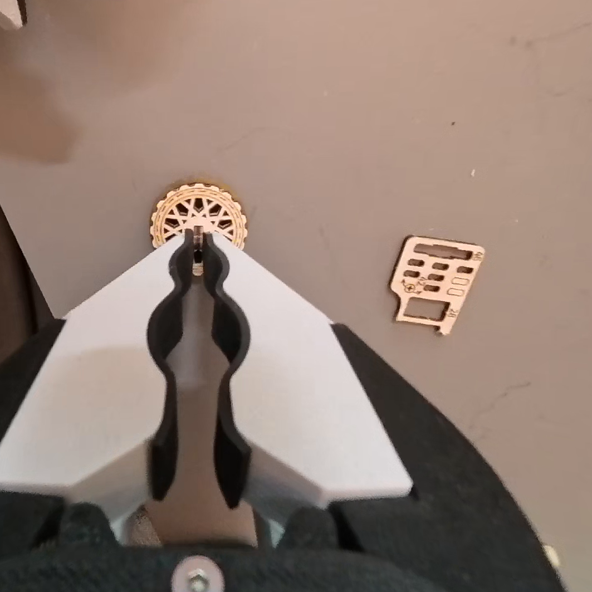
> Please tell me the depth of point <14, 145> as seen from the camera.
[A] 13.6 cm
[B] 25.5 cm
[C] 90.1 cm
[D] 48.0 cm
A
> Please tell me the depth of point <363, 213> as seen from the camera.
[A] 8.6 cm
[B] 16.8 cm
B
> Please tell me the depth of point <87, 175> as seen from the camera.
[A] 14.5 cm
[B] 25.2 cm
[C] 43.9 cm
A
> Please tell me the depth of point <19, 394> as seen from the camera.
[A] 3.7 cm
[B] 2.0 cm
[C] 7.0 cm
C
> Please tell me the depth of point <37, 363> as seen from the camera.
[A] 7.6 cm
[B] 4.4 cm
A
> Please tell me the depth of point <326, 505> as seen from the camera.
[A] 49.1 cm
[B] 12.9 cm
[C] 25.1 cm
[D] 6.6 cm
D
